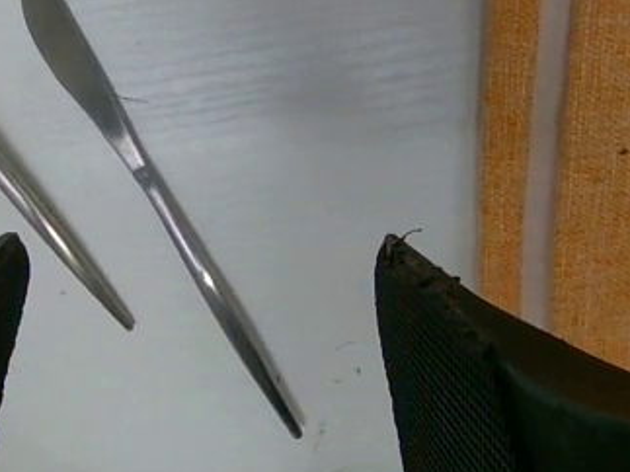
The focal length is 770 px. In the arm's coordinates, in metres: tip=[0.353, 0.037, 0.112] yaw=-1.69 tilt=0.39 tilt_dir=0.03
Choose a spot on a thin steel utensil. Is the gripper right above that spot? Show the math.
Thin steel utensil: pixel (59, 38)
Where the gripper would land: (227, 64)
Gap right in the picture ≈ -0.052 m
Gap up in the picture ≈ 0.007 m
Picture right, in the arm's axes = (cos(yaw), sin(yaw)) = (cos(-1.69), sin(-1.69)) = (-0.119, -0.993)
Picture up, in the arm's axes = (-sin(yaw), cos(yaw)) = (0.993, -0.119)
Move = gap right × picture right + gap up × picture up = -0.052 × (-0.119, -0.993) + 0.007 × (0.993, -0.119) = (0.013, 0.051) m
Goal = tip + move = (0.353, 0.037) + (0.013, 0.051) = (0.366, 0.088) m
Distance to move = √(0.013² + 0.051²) = 0.053 m
Lined up (within 0.02 m)? 0.053 ≥ 0.02, so no
